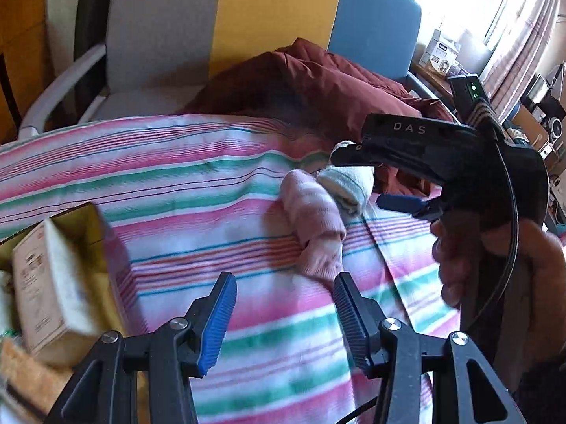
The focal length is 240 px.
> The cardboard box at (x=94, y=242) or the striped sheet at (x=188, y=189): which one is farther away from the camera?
Comparing the striped sheet at (x=188, y=189) and the cardboard box at (x=94, y=242), the more distant object is the striped sheet.
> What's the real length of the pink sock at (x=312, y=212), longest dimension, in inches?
The longest measurement of the pink sock at (x=312, y=212) is around 4.4 inches.
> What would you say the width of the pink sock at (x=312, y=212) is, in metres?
The physical width of the pink sock at (x=312, y=212) comes out to 0.043 metres.
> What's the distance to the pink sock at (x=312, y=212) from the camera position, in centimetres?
In camera coordinates, the pink sock at (x=312, y=212) has a depth of 20.7 centimetres.
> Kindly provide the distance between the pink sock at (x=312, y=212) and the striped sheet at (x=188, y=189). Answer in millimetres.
The straight-line distance between the pink sock at (x=312, y=212) and the striped sheet at (x=188, y=189) is 128 millimetres.
